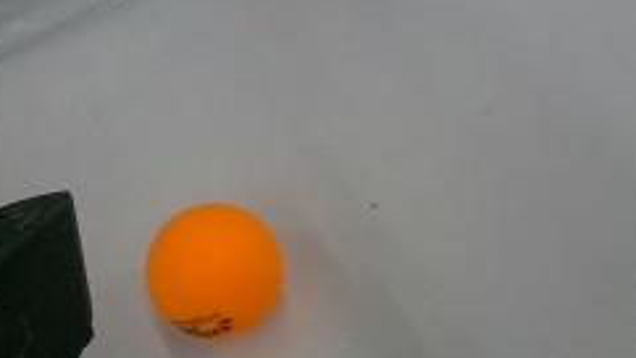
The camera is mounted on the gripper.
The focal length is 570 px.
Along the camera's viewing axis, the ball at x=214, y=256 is 15.4 centimetres out.
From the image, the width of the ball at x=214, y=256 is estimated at 3.8 centimetres.
